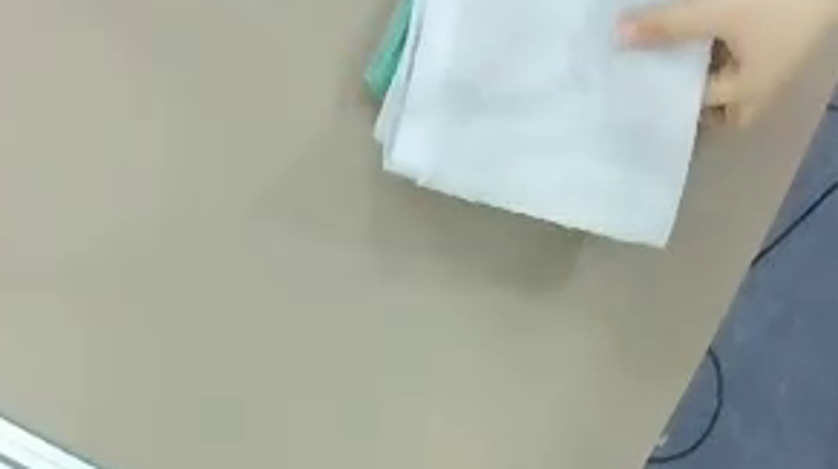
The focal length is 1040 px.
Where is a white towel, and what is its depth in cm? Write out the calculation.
Position in the image: (519, 107)
Opposite edges: (415, 0), (704, 78)
Apparent size = √((704 − 415)² + (78 − 0)²) = 299 px
Real size ≈ 16.7 cm
Depth = focal length × real size / apparent size = 1040 × 16.7 / 299 = 58.1 cm
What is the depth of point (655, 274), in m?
0.62
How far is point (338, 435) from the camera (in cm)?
61.4
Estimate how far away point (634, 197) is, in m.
0.57
